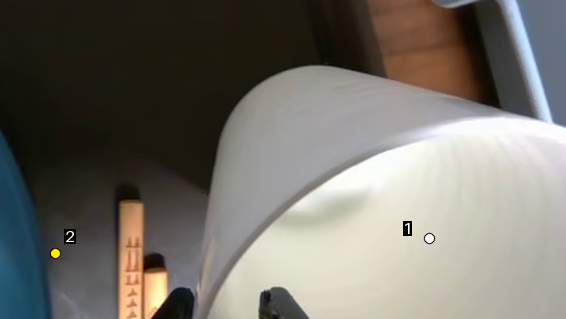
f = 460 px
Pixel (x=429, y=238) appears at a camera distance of 12.9 centimetres.
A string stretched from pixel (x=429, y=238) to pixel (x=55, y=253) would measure 11.0 centimetres.
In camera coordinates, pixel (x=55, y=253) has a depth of 13.4 centimetres.
